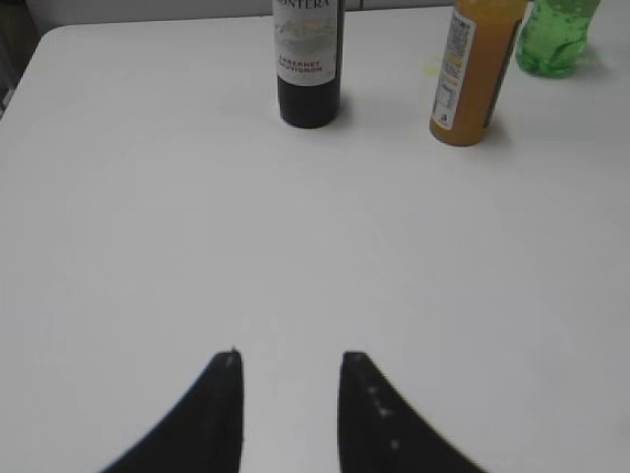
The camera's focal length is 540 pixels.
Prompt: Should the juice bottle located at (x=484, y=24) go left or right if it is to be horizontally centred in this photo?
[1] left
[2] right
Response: [1]

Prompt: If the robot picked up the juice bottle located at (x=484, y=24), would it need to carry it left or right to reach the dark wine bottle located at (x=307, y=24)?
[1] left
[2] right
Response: [1]

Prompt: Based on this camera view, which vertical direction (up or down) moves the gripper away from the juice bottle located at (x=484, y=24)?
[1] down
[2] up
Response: [1]

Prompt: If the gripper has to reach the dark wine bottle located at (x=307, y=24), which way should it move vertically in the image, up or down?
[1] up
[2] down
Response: [1]

